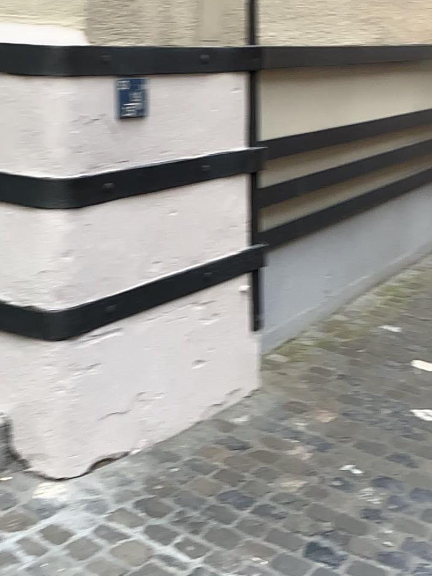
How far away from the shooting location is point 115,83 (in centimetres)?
266

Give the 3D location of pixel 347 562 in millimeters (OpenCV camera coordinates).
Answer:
(338, 698, 2536)

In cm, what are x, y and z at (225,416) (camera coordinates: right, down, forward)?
(3, 43, 333)

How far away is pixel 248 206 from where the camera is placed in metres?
3.37

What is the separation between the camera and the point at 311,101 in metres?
4.17

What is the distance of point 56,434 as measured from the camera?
2.75 meters

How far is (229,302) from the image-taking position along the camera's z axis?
3.36 meters

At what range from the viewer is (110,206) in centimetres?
274

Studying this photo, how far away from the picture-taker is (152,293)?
2966 millimetres

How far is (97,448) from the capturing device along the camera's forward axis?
2.85 meters

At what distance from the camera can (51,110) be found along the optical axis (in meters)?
2.53

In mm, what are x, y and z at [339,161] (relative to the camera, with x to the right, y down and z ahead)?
(581, -600, 4541)
